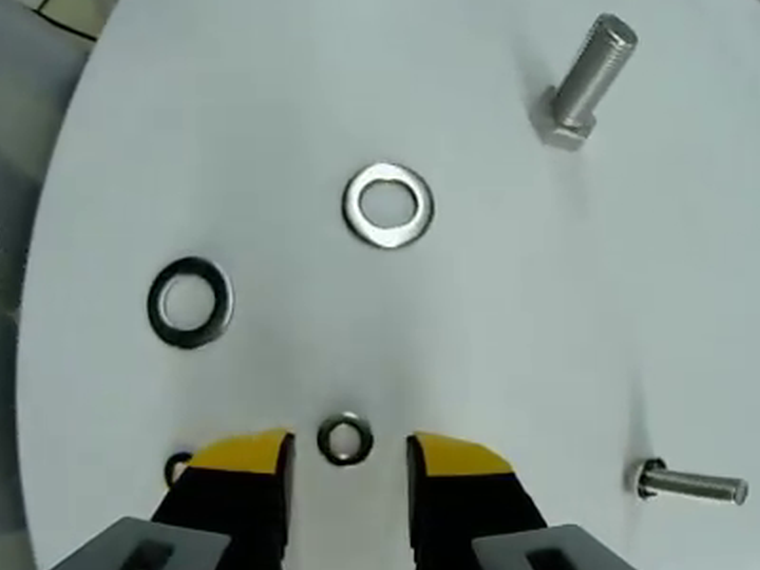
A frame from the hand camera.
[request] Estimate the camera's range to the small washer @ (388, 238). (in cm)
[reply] 14.8 centimetres or so.
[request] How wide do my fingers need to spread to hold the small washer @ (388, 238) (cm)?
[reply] Best guess: 3.4 centimetres.
